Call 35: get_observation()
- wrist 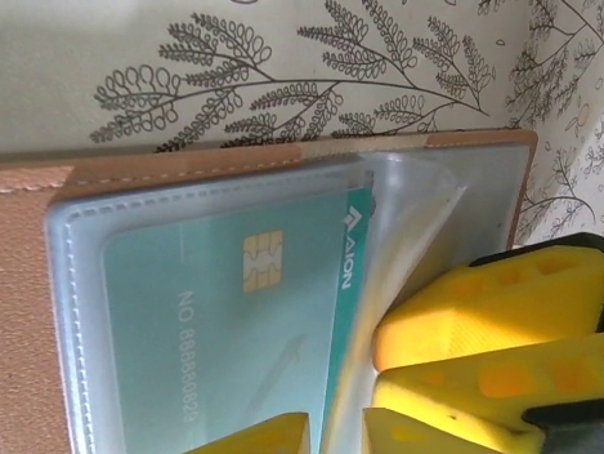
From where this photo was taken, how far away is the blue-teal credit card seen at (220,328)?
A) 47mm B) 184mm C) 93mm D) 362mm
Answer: C
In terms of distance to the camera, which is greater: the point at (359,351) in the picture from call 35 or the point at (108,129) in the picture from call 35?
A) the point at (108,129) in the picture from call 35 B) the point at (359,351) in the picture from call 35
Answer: B
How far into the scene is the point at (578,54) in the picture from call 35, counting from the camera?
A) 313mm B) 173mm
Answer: B
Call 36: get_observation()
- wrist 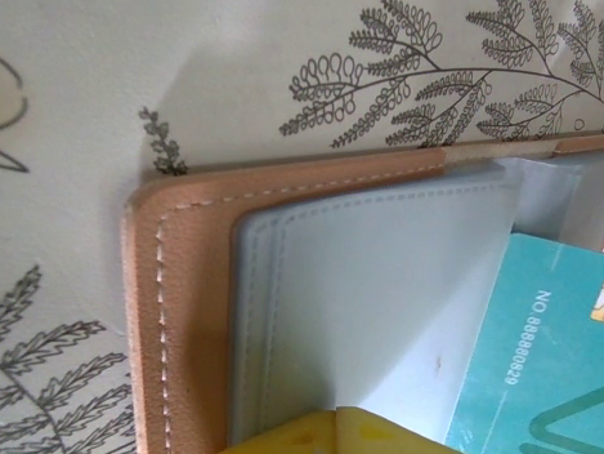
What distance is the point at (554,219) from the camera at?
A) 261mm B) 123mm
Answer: B
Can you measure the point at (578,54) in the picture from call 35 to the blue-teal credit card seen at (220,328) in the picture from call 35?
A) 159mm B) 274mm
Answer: A
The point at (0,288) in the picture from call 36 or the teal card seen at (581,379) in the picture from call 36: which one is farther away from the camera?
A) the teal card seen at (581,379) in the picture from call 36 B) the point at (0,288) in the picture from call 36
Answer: A
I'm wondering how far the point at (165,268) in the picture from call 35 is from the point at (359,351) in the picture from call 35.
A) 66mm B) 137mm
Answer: A
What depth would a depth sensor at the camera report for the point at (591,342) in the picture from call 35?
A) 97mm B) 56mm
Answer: A
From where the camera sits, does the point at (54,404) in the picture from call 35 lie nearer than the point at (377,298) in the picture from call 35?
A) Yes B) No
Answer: A
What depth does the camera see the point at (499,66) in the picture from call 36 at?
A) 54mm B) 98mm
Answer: B
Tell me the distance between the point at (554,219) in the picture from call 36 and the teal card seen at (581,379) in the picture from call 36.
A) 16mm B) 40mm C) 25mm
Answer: B
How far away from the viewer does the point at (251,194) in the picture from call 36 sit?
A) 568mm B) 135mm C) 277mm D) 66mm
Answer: D
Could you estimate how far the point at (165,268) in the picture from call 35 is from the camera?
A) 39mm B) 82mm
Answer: B
